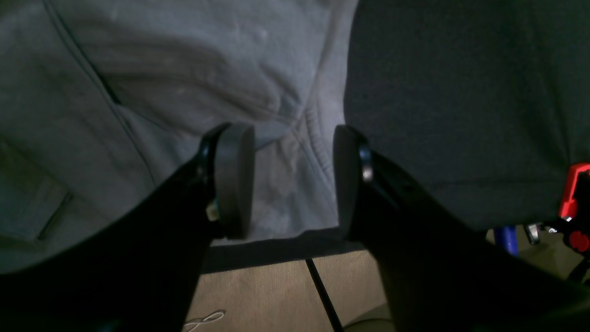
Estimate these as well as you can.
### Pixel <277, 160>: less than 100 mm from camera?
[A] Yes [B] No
[B]

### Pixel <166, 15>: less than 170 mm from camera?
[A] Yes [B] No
[A]

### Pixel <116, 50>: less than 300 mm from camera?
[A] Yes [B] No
[A]

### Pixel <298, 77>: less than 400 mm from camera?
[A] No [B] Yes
[B]

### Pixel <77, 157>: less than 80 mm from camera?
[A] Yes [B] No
[B]

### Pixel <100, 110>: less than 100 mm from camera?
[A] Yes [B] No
[B]

